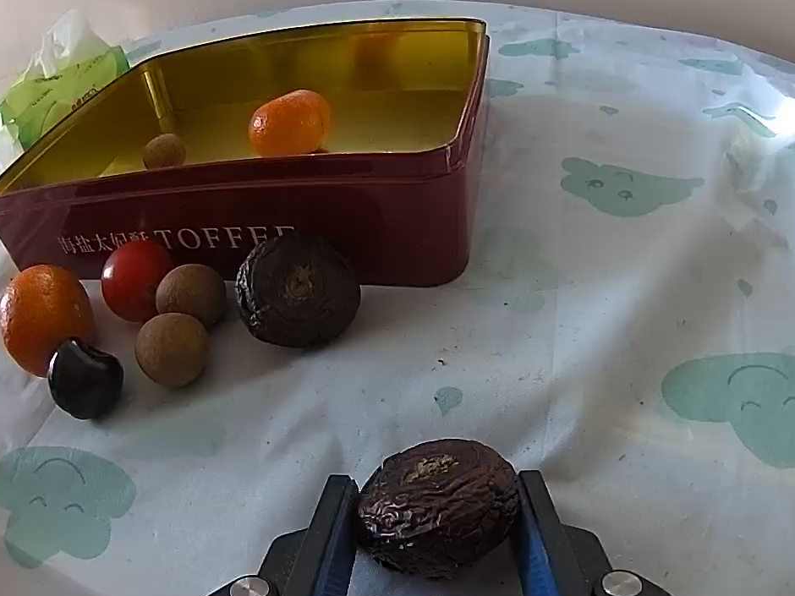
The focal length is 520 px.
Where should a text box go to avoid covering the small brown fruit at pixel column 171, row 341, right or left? right
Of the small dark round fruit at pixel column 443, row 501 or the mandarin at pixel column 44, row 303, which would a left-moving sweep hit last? the mandarin
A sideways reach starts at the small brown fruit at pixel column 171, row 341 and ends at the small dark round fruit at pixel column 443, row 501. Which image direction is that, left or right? right
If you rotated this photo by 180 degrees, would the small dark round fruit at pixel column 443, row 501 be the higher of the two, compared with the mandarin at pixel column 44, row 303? yes
